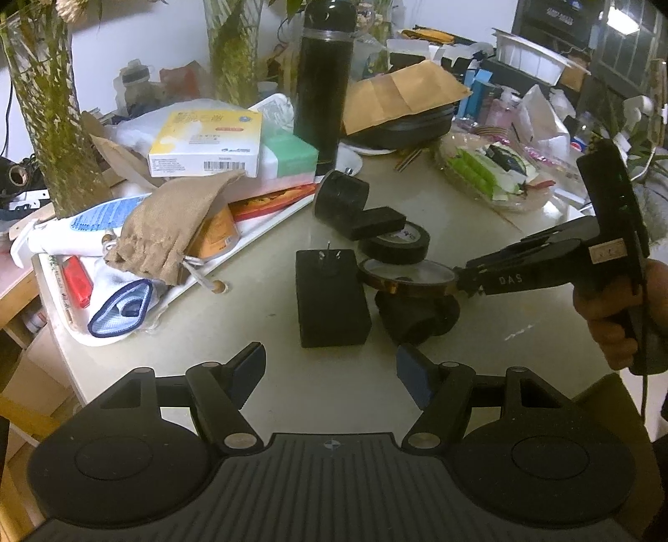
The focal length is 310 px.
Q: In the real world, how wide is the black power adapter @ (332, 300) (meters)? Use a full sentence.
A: The width of the black power adapter @ (332, 300) is 0.054 metres.
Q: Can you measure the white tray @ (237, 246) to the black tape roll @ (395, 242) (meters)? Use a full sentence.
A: A straight line from the white tray @ (237, 246) to the black tape roll @ (395, 242) would be 0.149 metres long.
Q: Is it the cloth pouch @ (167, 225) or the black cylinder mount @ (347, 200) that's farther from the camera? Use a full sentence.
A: Between the cloth pouch @ (167, 225) and the black cylinder mount @ (347, 200), the greater distance from the camera belongs to the black cylinder mount.
